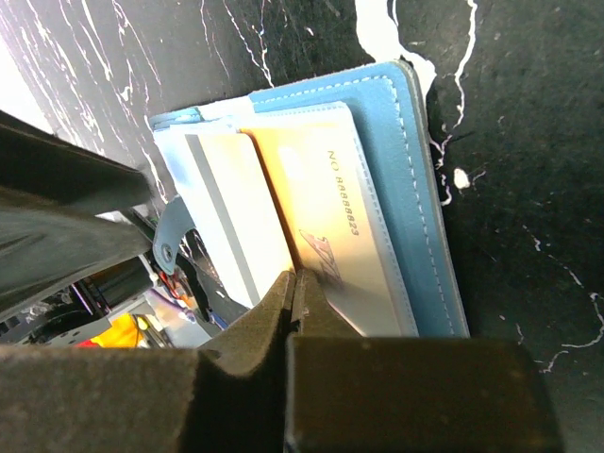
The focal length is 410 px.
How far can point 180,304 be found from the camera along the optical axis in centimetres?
47.9

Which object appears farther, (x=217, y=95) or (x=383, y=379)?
(x=217, y=95)

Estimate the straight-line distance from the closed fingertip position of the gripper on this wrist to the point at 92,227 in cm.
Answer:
7.8

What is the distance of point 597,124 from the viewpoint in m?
0.062

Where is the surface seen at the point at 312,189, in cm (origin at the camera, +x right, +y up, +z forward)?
(0.3, 1.1, 11.9)

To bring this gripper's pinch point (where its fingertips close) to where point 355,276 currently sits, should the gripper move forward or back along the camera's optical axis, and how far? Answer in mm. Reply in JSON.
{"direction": "back", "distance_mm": 25}

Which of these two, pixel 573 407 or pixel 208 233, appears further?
pixel 208 233

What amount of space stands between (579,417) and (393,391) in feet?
0.307

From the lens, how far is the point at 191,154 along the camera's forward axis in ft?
0.577

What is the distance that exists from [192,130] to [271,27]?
2.53 inches

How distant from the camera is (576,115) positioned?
0.210 feet

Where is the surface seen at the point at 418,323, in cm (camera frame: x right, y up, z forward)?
(3.3, -2.7, 11.5)

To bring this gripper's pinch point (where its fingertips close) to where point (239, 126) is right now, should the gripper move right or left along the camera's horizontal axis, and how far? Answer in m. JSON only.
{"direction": "left", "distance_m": 0.018}

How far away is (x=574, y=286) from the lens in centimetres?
7.9

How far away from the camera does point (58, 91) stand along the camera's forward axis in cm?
38.3

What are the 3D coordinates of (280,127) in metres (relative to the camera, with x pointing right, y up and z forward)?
(-0.006, 0.028, 0.116)

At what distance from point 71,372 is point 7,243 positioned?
0.143 meters

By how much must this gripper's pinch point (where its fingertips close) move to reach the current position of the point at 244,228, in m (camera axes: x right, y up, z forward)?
(-0.021, 0.018, 0.018)

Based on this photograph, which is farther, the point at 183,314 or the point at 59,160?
the point at 183,314

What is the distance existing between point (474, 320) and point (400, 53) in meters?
0.069

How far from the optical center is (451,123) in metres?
0.083

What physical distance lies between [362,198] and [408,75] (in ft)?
0.106

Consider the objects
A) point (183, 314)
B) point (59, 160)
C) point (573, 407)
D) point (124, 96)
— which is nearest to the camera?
point (573, 407)

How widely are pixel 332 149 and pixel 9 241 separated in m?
0.122

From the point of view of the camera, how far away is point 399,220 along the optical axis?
10.1 cm

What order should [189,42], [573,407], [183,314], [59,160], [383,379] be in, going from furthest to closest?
[183,314] > [59,160] > [189,42] > [573,407] > [383,379]

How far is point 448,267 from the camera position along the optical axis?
0.098 metres
